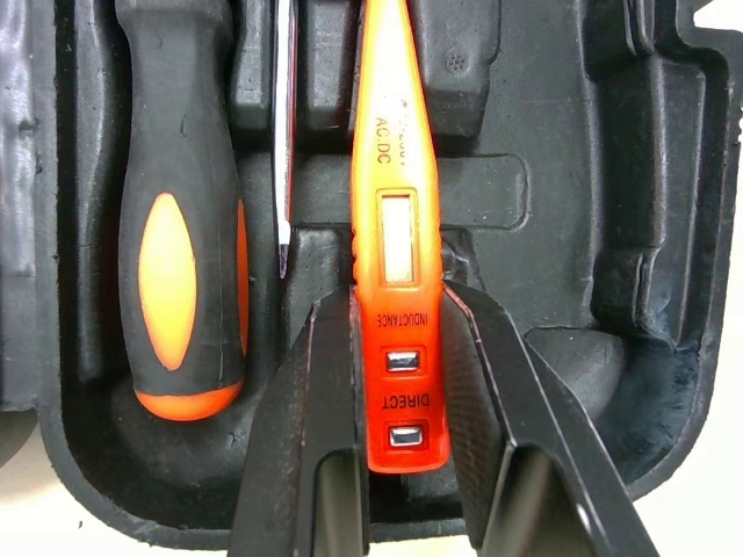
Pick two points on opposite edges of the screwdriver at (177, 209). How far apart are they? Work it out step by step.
Physical span ≈ 2.3 cm
Edges: (122, 210), (242, 209)
Span in the image = √((242 - 122)² + (210 - 209)²) = 120 px
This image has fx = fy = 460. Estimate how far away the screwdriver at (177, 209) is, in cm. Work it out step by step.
Depth = focal length · physical span / span in the image = 460 · 2.3 / 120 = 8.8 cm
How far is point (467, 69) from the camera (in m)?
0.095
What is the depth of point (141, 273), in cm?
8.6
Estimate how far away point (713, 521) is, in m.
0.121
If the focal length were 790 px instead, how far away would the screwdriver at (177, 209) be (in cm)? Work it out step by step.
Depth = focal length · physical span / span in the image = 790 · 2.3 / 120 = 15.1 cm
